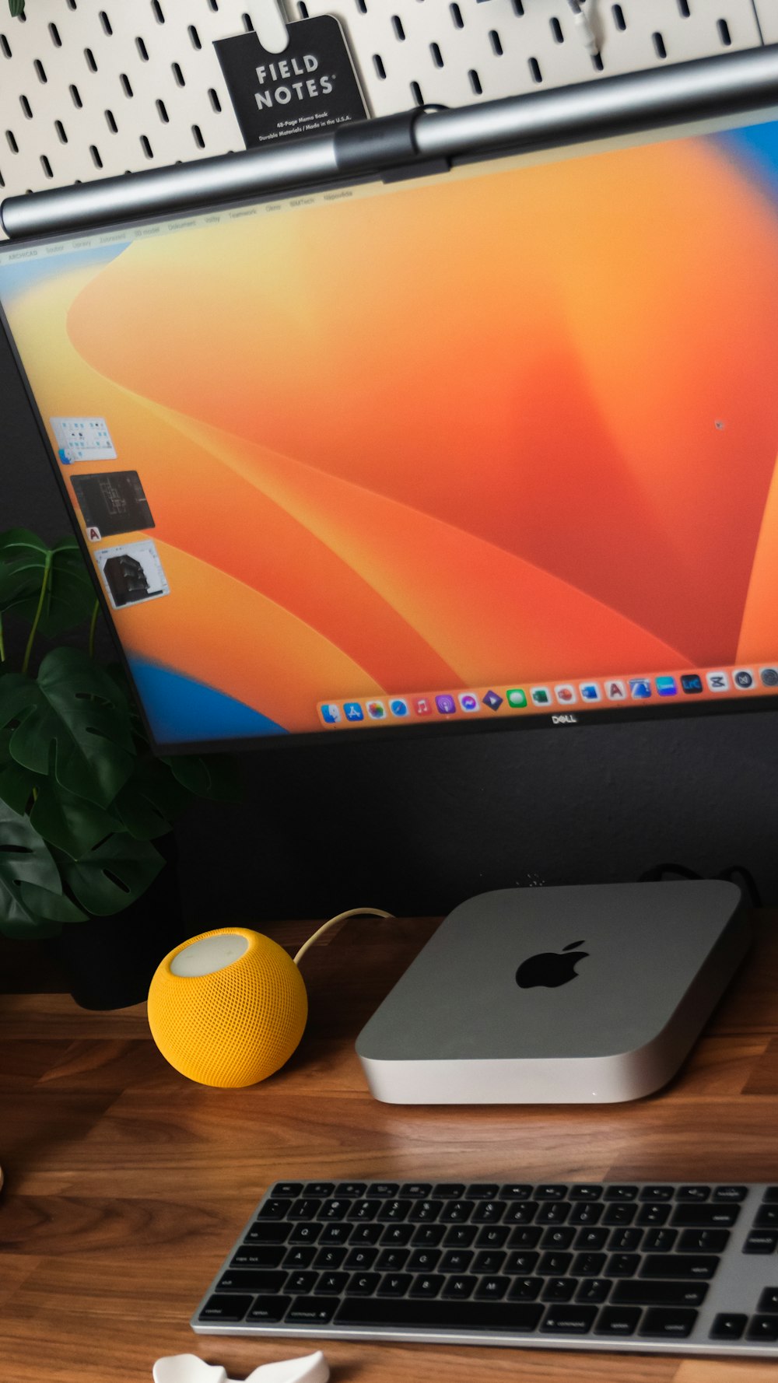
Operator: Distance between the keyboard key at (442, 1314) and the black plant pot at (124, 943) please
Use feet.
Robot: About 1.4 feet.
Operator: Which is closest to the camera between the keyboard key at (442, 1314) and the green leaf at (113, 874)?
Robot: Pretty sure it's the keyboard key.
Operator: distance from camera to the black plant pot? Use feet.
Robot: About 4.6 feet.
